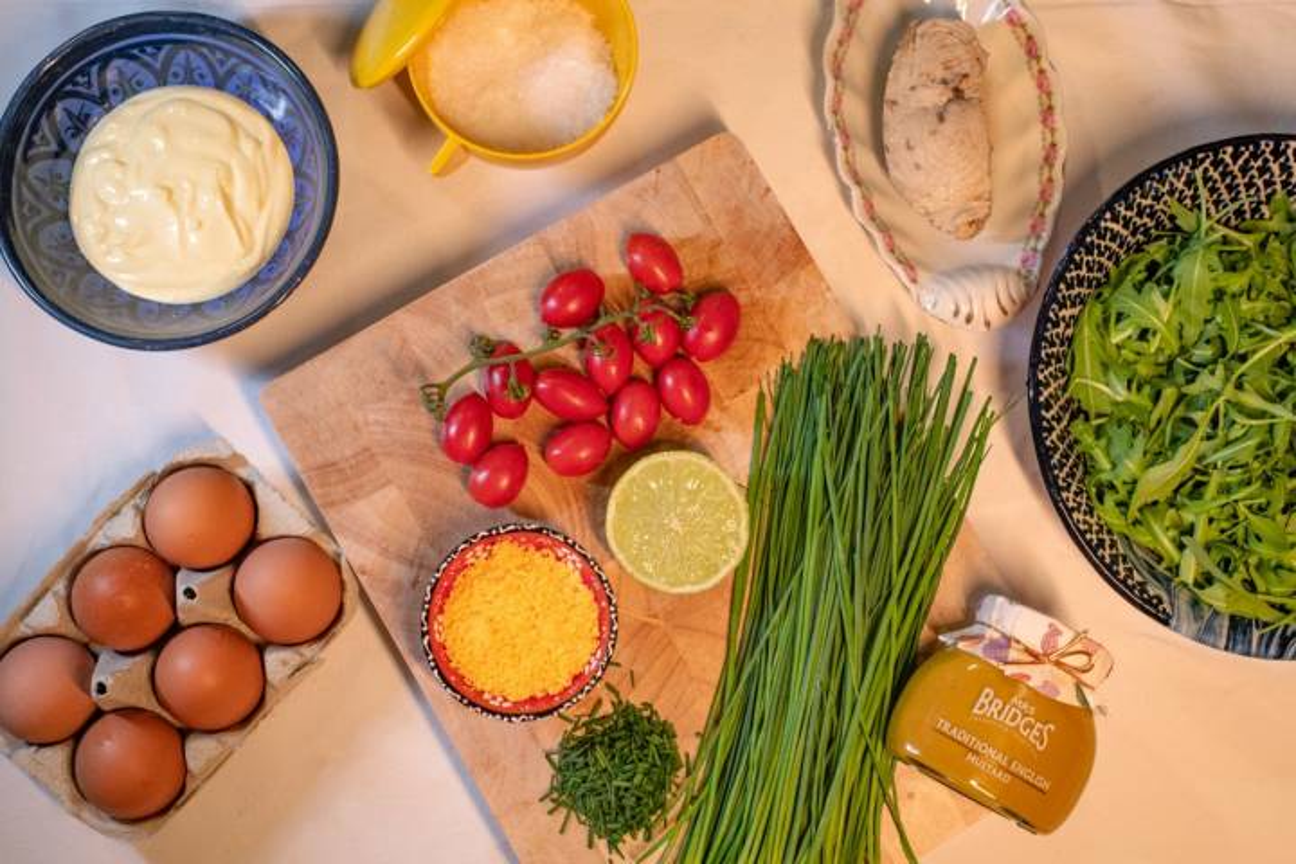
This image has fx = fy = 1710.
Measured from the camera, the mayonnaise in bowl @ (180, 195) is sixty-five centimetres away.
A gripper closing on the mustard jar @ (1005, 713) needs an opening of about eight centimetres.
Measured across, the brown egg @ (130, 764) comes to four centimetres.
